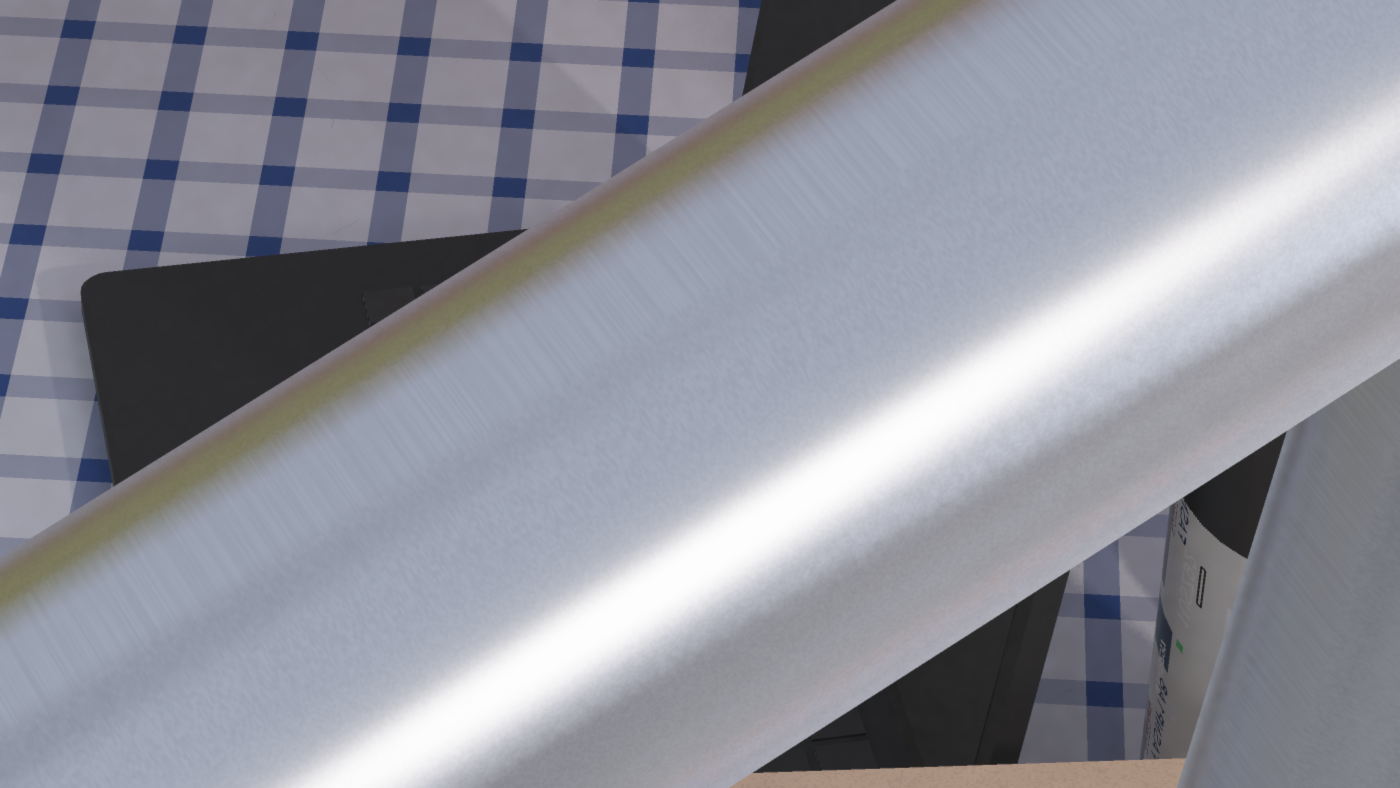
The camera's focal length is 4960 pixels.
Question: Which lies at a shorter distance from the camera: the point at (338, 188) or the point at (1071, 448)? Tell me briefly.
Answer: The point at (1071, 448) is in front.

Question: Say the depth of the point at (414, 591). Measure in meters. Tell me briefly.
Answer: 0.57 meters, roughly.

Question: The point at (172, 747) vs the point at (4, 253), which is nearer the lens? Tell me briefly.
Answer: The point at (172, 747), by the look of it.

